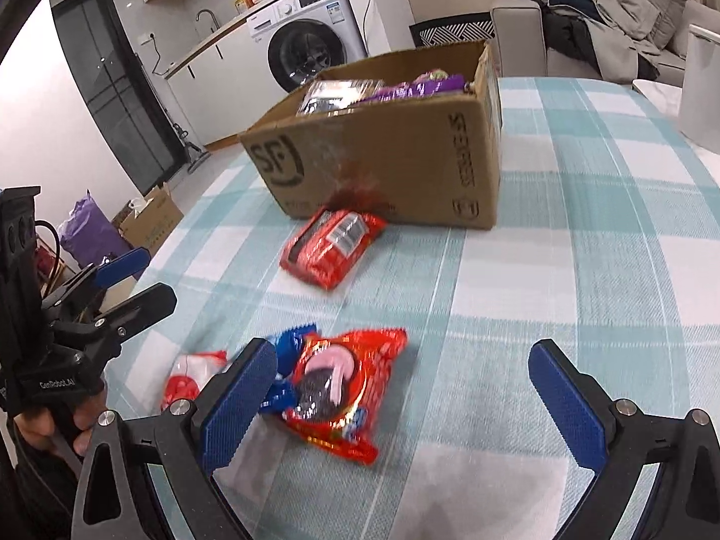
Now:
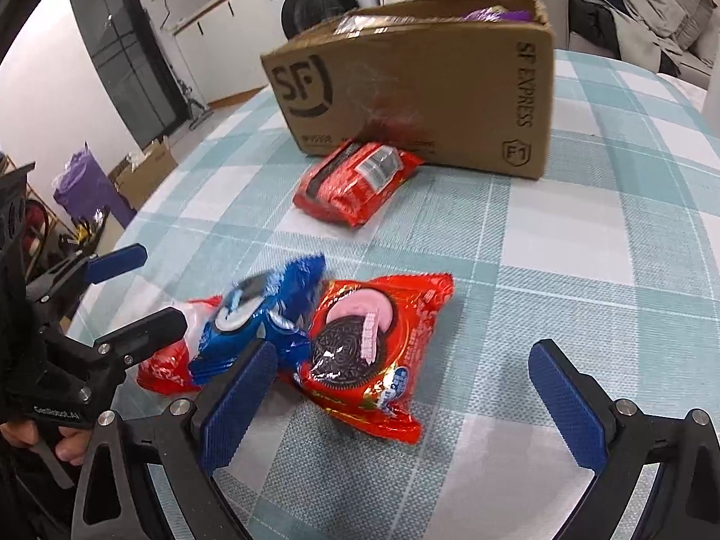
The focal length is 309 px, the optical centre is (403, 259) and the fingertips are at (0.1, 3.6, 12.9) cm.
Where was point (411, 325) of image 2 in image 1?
[369, 374]
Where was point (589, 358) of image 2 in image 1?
[531, 393]
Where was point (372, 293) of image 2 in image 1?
[339, 349]
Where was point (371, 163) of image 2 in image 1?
[340, 231]
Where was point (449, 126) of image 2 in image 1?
[404, 191]
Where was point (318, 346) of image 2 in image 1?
[299, 390]
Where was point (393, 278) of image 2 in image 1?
[358, 334]
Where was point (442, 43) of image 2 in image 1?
[385, 123]
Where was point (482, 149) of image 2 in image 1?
[436, 209]
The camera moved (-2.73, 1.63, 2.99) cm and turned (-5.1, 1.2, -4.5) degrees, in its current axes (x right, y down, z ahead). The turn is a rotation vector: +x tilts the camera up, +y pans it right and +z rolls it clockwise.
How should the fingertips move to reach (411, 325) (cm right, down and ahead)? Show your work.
In image 1: (369, 374)
Lens distortion: small
Without the rotation = (369, 374) rotated by (5.1, -1.2, 4.5) degrees = (356, 341)
Shift in x = 356 − 411 = -55 px
Pixels from centre = 356 − 403 = -47 px
Depth = (focal length × move right − pixels from centre × move ahead) / shift = (309 × (-2.73) − (-47) × 2.99) / (-55) = (-843.57 − (-140.53)) / (-55) = -703.04 / (-55) = 12.8 cm
Right of the camera = (x − centre x) × depth / focal length = (411 − 403) × 12.8 / 309 = 0.3 cm
Down from the camera = (y − centre y) × depth / focal length = (325 − 259) × 12.8 / 309 = 2.7 cm
From the fingertips = (right, down, depth) − fingertips = (0.3, 2.7, 12.8) − (0.1, 3.6, 12.9) = (0.2, -0.9, -0.1) cm
Would closing now pinch that exact spot? yes
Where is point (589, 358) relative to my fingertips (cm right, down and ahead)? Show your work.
In image 1: (531, 393)
Lens distortion: too large to triangulate
Estimated depth ≈ 11.5 cm
Right of the camera ≈ 8.3 cm
Down from the camera ≈ 4.4 cm
From the fingertips = (right, down, depth) − fingertips = (8.3, 4.4, 11.5) − (0.1, 3.6, 12.9) = (8.2, 0.8, -1.4) cm
Would closing now pinch that exact spot? no
